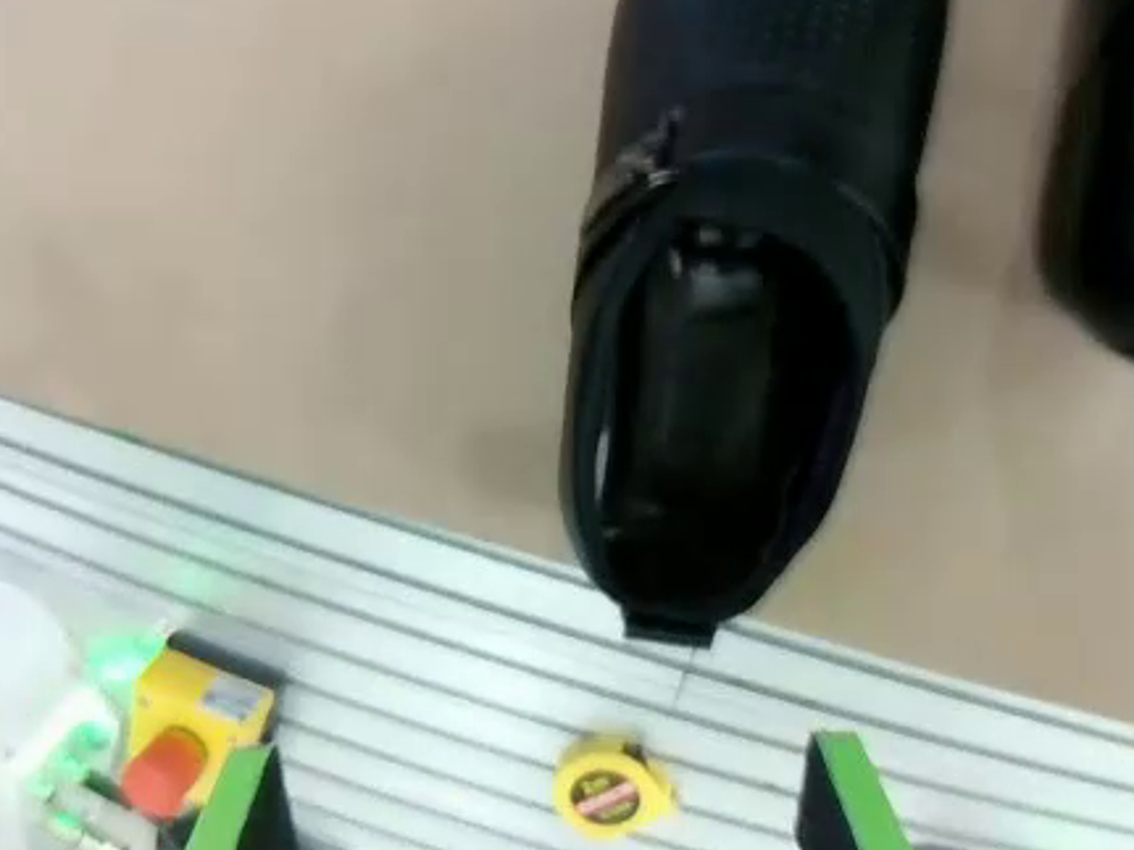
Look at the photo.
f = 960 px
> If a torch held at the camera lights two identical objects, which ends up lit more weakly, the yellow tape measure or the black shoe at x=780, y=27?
The yellow tape measure
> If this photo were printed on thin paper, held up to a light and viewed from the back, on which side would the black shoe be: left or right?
Left
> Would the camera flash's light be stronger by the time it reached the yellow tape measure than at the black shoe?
No
